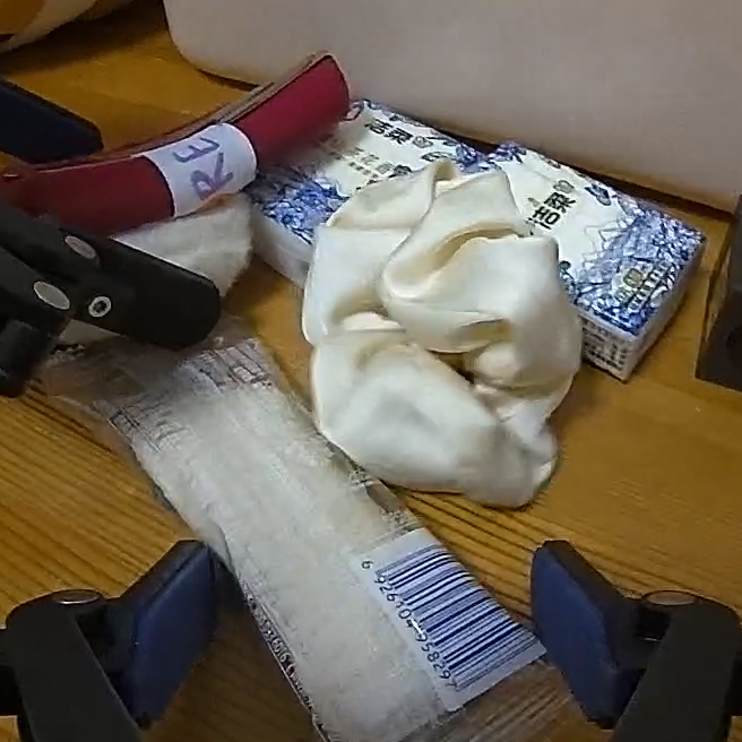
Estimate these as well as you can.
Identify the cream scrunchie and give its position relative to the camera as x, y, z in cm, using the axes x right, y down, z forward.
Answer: (1.0, -0.9, 16.5)
